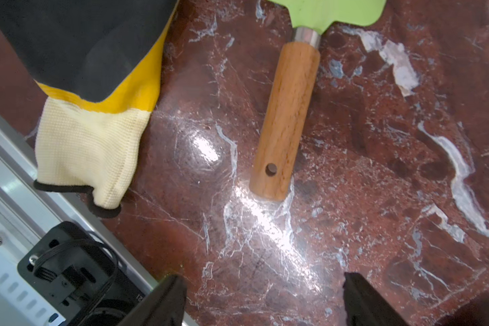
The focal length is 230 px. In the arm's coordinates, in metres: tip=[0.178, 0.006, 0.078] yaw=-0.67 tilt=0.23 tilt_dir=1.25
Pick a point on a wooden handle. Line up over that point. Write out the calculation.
Wooden handle: pixel (285, 120)
Spot straight below the gripper: (270, 205)
Error right in the image: about 0.010 m
Error up in the image: about 0.060 m
Image right, in the arm's axes = (cos(yaw), sin(yaw)) = (cos(-0.67), sin(-0.67)) = (0.784, -0.621)
Image up, in the arm's axes = (-sin(yaw), cos(yaw)) = (0.621, 0.784)
Move = error right * image right + error up * image up = 0.010 * (0.784, -0.621) + 0.060 * (0.621, 0.784) = (0.045, 0.041) m
New position = tip + move = (0.178, 0.006) + (0.045, 0.041) = (0.223, 0.047) m
Length of the move = sqrt(0.045^2 + 0.041^2) = 0.061 m
Lined up before moving (within 0.02 m)? 0.061 >= 0.02, so no
